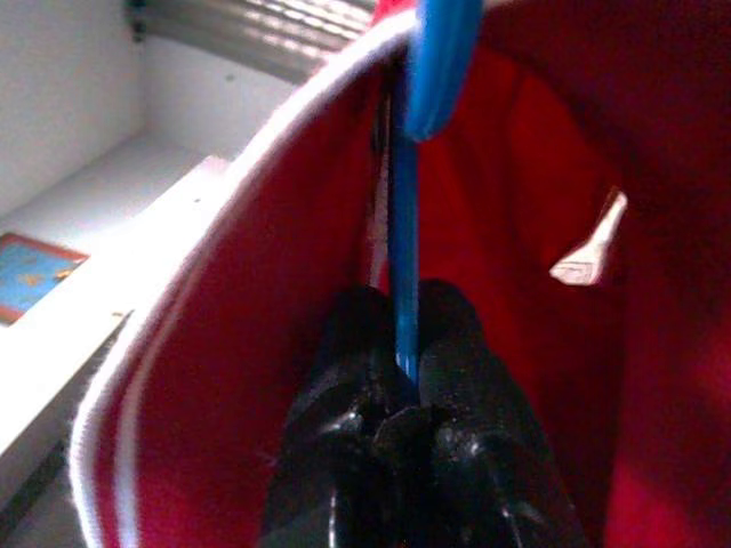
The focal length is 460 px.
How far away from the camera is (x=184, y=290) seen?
0.197 feet

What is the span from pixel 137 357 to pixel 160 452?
0.70 inches

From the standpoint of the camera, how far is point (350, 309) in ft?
0.249

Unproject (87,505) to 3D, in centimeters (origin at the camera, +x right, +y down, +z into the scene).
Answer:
(-3.9, 3.3, 6.5)

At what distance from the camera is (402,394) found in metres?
0.070

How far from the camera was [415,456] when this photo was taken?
60mm

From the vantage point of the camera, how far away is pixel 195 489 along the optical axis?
7.4cm

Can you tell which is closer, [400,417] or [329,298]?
[400,417]

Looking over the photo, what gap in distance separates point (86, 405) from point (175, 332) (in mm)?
14

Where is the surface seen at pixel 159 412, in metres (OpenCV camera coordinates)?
(-0.029, 0.021, 0.066)

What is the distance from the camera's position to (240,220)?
60mm

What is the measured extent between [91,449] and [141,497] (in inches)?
0.51

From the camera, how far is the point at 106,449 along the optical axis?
66mm

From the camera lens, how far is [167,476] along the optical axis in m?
0.070

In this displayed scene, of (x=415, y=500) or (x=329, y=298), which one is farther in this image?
(x=329, y=298)

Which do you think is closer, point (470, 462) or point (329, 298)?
point (470, 462)

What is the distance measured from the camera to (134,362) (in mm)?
60

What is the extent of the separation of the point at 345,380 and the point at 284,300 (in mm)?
17

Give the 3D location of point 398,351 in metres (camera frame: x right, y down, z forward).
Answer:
(0.005, 0.013, 0.072)

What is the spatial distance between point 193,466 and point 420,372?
38mm

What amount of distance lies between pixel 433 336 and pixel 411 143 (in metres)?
0.030
